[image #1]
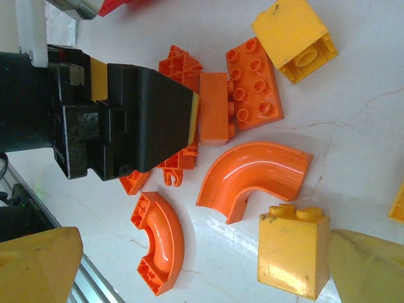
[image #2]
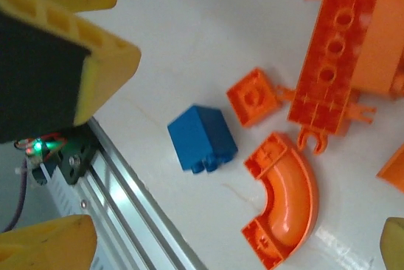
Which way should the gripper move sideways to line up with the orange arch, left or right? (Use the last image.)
Right.

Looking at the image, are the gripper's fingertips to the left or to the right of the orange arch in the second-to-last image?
Left.

